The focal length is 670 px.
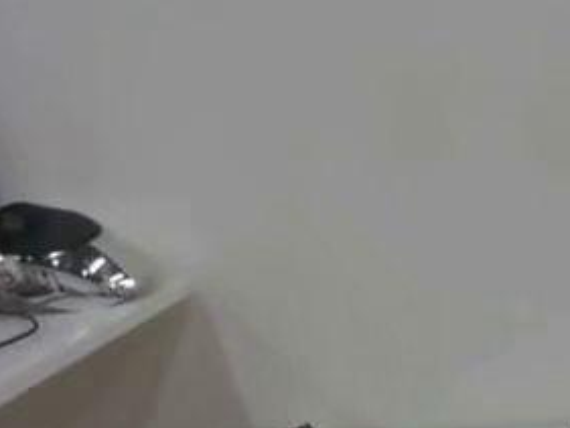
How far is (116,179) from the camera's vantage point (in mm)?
817

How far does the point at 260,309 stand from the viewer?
77.8 centimetres

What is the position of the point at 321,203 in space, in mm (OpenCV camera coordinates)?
(42, -10, 742)

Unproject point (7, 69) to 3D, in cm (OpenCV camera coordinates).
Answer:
(-30.5, -15.9, 84.6)

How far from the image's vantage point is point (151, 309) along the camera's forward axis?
0.720 metres

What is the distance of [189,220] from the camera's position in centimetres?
79.3

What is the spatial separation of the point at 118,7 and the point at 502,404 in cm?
60.5

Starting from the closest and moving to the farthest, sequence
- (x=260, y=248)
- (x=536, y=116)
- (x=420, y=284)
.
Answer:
1. (x=536, y=116)
2. (x=420, y=284)
3. (x=260, y=248)

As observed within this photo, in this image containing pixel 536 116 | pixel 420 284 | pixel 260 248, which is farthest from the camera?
pixel 260 248

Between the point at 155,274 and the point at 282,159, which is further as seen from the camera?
the point at 155,274

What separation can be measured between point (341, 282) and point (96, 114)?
33.4 cm

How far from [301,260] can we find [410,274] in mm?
124

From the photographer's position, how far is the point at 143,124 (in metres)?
0.799

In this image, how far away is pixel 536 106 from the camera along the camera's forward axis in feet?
2.159

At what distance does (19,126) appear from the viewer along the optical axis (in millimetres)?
849

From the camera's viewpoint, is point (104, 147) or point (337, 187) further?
point (104, 147)

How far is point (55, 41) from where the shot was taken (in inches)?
32.38

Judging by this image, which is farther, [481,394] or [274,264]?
[274,264]

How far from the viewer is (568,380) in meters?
0.673

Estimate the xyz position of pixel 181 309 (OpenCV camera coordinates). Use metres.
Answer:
(-0.116, 0.112, 0.809)

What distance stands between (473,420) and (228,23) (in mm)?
509

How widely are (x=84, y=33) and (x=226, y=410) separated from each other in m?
0.454

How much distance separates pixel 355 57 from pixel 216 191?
0.214 meters
